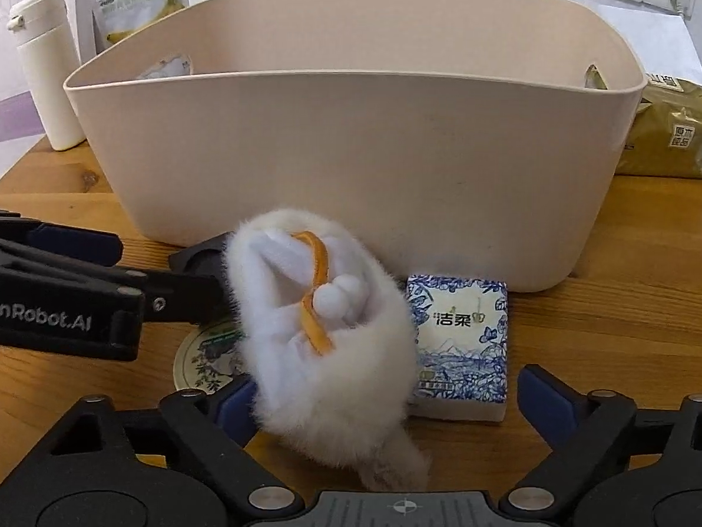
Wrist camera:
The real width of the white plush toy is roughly 5.2 centimeters.
